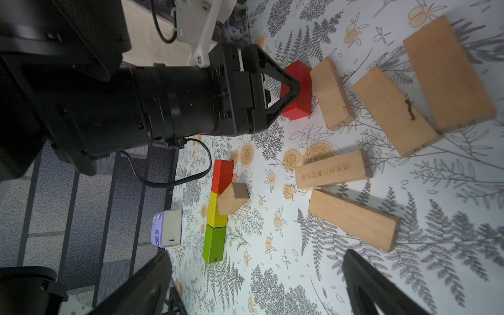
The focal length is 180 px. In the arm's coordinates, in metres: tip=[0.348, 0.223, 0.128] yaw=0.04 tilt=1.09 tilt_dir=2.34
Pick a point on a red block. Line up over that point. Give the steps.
Red block: at (298, 109)
Spot straight below the gripper: (355, 238)
Error right in the image ≈ -0.035 m
Error up in the image ≈ 0.131 m
Image right, in the arm's axes = (cos(yaw), sin(yaw)) = (cos(0.04), sin(0.04)) = (0.999, 0.040)
Image up, in the arm's axes = (-sin(yaw), cos(yaw)) = (-0.040, 0.999)
Move = error right × image right + error up × image up = -0.035 × (0.999, 0.040) + 0.131 × (-0.040, 0.999) = (-0.040, 0.129) m
Goal = tip + move = (0.348, 0.223) + (-0.040, 0.129) = (0.308, 0.352) m
Distance to move = √((-0.040)² + 0.129²) = 0.135 m
Lined up to begin with (within 0.02 m)? 0.135 ≥ 0.02, so no
